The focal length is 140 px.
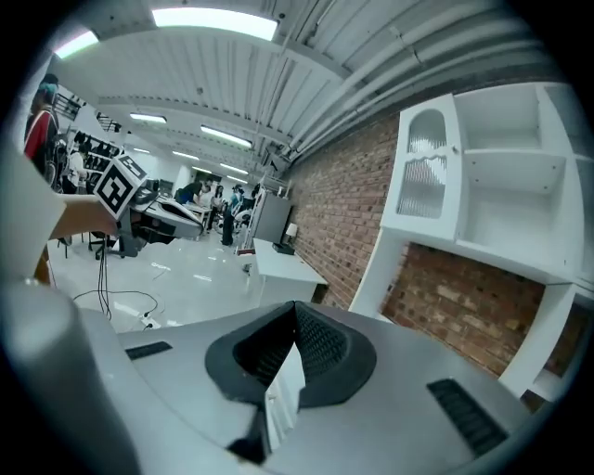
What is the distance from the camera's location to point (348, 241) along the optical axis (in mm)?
1167

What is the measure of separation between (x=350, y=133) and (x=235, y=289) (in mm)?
2613

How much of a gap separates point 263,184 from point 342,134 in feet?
6.115

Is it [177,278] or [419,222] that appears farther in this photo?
[177,278]

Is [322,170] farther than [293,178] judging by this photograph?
No

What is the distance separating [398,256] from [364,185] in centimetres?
72.5

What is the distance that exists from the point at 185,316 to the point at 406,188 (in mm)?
1898

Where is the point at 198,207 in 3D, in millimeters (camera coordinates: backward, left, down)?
(-3014, 2416, -659)

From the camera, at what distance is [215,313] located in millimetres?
1270

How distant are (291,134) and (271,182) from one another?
3.794 feet

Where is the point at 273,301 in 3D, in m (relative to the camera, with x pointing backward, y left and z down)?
(-1.091, 0.194, 0.562)

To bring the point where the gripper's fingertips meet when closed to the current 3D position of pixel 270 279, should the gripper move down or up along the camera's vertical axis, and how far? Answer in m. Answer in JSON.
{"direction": "down", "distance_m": 0.297}

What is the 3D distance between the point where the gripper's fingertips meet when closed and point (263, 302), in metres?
1.111

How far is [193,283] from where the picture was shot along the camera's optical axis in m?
1.570

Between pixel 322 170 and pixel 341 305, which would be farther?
pixel 322 170

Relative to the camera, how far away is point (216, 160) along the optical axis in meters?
4.099

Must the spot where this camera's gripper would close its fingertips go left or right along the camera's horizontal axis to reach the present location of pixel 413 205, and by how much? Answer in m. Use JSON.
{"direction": "right", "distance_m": 0.459}

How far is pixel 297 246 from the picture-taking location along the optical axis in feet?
6.790

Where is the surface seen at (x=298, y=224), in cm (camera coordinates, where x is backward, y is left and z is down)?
(-225.0, -2.6, -14.9)

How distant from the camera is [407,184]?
48.0cm

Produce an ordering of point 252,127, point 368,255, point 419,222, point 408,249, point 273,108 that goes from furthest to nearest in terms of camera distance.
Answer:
point 252,127
point 273,108
point 368,255
point 408,249
point 419,222

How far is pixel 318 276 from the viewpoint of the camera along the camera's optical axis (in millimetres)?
1336

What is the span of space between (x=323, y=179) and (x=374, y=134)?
0.873 meters

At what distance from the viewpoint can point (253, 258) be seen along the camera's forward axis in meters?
1.824

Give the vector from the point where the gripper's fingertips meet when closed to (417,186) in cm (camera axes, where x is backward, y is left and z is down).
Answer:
(-33.5, -48.4, -24.4)

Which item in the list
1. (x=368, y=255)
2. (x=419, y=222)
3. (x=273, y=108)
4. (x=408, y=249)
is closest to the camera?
(x=419, y=222)

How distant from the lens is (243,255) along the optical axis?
1802 millimetres
